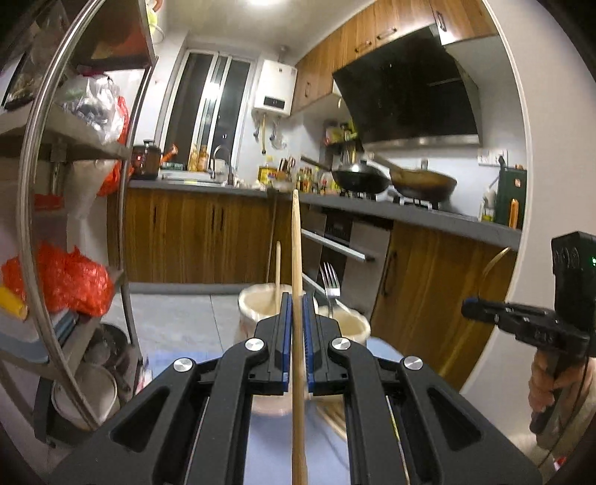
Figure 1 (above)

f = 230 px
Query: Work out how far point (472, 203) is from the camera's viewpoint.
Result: 0.84 m
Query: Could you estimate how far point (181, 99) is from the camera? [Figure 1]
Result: 1.64 m
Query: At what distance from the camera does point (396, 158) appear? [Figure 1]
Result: 1.29 m
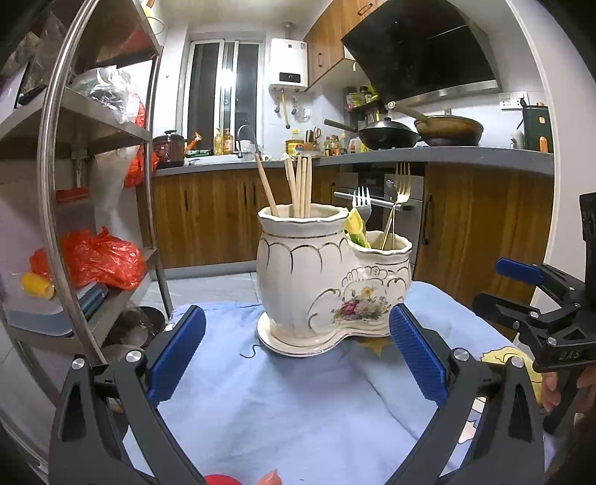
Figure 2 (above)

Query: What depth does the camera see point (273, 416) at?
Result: 0.15 m
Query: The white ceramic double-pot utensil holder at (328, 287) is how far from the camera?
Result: 0.19 m
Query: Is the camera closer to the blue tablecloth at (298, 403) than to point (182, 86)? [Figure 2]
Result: yep
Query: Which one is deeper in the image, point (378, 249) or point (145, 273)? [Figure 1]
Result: point (145, 273)
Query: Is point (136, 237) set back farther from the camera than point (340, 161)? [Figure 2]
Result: yep
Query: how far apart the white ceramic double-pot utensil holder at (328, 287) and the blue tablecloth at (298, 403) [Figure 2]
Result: 0.11 m
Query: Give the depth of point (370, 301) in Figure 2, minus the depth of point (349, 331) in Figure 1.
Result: -0.07 m
